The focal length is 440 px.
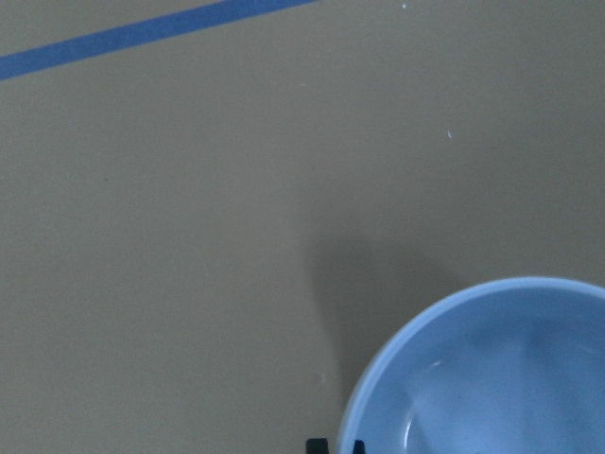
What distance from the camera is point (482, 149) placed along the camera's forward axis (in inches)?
7.67

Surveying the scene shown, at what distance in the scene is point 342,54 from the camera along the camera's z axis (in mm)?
195

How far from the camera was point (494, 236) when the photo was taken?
0.631ft

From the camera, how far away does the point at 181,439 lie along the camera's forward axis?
0.180m

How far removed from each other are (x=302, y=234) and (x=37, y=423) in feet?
0.436

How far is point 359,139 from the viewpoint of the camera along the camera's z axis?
0.192 meters

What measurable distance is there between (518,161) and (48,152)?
8.04 inches

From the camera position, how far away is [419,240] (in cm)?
19.1

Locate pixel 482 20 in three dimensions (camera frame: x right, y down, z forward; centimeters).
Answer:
(8.2, -9.5, 19.9)

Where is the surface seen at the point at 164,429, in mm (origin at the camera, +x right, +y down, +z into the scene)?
(-56, 82, 180)

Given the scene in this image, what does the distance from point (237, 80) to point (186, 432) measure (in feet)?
0.493

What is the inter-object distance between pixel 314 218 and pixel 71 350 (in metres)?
0.115

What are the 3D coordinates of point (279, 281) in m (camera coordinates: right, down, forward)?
(-0.010, 0.022, 0.187)

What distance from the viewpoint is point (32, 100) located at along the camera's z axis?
187 mm

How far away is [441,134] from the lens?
194mm

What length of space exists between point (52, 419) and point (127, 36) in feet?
0.539

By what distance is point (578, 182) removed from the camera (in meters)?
0.196
